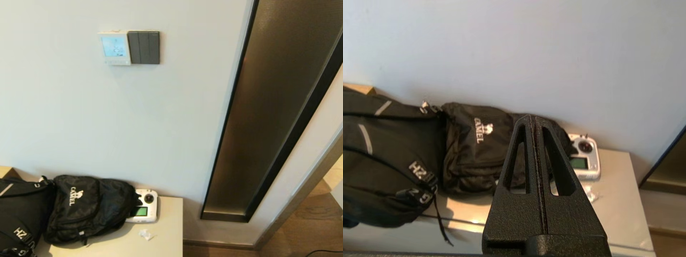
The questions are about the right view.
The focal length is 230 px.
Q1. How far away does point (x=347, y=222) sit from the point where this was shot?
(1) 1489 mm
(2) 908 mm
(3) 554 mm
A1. (3)

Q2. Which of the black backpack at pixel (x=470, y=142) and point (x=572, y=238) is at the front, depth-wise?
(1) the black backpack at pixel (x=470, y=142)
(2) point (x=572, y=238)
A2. (2)

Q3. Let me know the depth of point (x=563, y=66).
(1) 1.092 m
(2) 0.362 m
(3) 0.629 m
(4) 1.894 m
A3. (3)

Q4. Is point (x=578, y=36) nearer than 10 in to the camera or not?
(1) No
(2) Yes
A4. (1)

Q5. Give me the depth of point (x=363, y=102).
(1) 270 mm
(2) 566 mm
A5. (2)

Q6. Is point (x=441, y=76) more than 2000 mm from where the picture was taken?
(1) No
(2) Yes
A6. (1)

